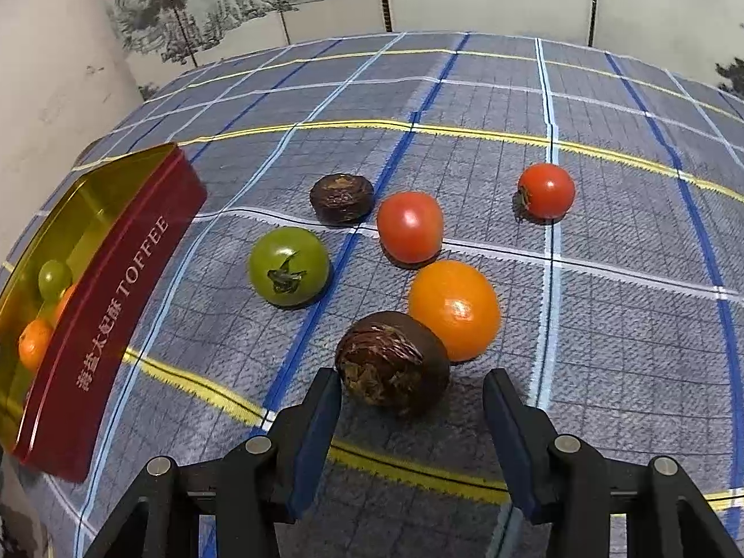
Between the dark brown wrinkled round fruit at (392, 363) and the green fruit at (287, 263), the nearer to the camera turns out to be the dark brown wrinkled round fruit.
